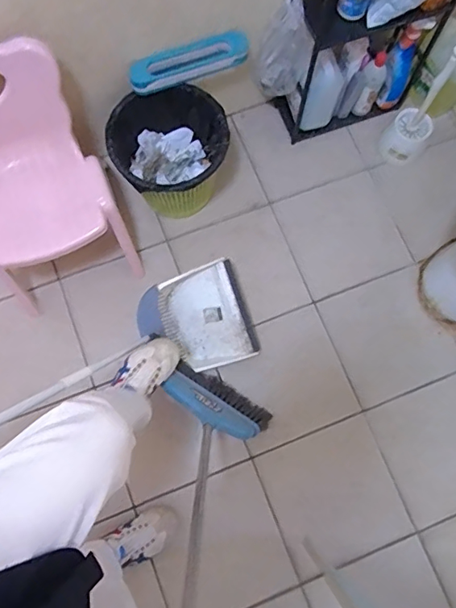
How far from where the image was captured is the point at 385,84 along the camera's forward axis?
1.31 m

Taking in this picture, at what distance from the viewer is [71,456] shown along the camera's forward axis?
0.55 m

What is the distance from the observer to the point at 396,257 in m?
1.34

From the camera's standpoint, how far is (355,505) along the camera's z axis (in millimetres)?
1196

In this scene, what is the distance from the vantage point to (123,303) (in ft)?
4.34

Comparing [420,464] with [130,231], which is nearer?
[420,464]

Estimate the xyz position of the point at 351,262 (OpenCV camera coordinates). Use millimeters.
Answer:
(335, -112, 1343)

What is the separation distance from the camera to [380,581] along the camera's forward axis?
1175 millimetres

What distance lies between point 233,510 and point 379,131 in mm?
1093

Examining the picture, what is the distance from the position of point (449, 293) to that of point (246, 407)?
608 millimetres

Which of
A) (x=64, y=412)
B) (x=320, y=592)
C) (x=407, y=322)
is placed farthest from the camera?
(x=407, y=322)

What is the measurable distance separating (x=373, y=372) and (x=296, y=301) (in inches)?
10.53

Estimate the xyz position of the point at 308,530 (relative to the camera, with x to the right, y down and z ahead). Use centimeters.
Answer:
(19.3, 53.9, 117.9)

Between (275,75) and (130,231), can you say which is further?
(130,231)

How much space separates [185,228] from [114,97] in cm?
37.2

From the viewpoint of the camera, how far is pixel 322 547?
117.1 centimetres

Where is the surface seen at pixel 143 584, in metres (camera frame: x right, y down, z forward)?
(-0.193, 0.637, 1.129)

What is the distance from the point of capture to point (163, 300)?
4.145 ft

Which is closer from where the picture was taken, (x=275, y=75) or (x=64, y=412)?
(x=64, y=412)

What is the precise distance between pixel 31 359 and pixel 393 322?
37.29 inches

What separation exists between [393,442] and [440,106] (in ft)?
3.09

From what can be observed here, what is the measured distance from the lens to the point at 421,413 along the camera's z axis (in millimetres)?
1249

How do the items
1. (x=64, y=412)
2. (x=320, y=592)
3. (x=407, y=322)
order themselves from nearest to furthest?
(x=64, y=412) → (x=320, y=592) → (x=407, y=322)
